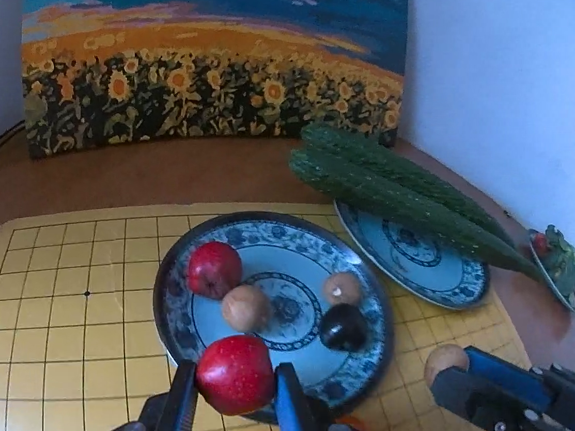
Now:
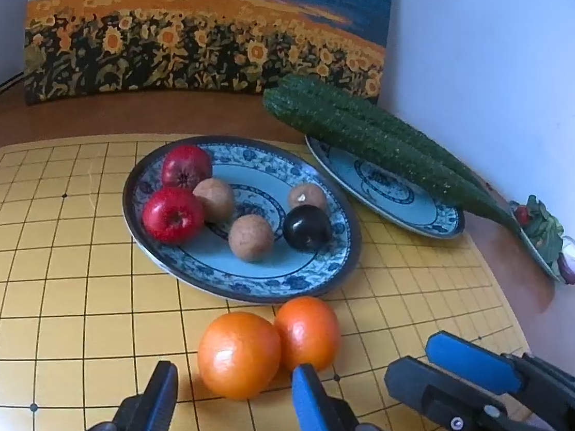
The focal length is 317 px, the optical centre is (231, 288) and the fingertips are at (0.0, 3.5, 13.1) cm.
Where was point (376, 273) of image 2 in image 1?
[406, 357]
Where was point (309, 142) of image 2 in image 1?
[338, 206]
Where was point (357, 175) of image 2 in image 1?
[386, 239]
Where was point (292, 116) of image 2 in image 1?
[321, 182]
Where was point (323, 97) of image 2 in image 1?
[350, 153]
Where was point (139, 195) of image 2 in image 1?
[169, 299]
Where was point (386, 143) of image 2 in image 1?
[417, 206]
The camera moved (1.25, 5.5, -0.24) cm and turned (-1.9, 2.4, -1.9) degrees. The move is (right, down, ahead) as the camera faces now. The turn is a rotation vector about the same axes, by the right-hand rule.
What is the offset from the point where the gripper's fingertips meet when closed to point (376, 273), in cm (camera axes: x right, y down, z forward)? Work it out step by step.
Same point in image 1: (406, 357)
Lens distortion: too large to triangulate
Depth by eye ≈ 19.7 cm
Right of the camera ≈ 9.8 cm
Down from the camera ≈ -1.0 cm
From the fingertips = (right, down, depth) − fingertips = (9.8, -1.0, 19.7) − (0.0, 3.5, 13.1) = (9.8, -4.5, 6.6) cm
Is that point where the fingertips would close? no
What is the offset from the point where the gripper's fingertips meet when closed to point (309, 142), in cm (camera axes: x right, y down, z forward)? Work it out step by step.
Same point in image 1: (338, 206)
Lens distortion: too large to triangulate
Depth by eye ≈ 24.5 cm
Right of the camera ≈ 6.7 cm
Down from the camera ≈ -12.5 cm
From the fingertips = (right, down, depth) − fingertips = (6.7, -12.5, 24.5) − (0.0, 3.5, 13.1) = (6.7, -16.0, 11.4) cm
Is that point where the fingertips would close? no
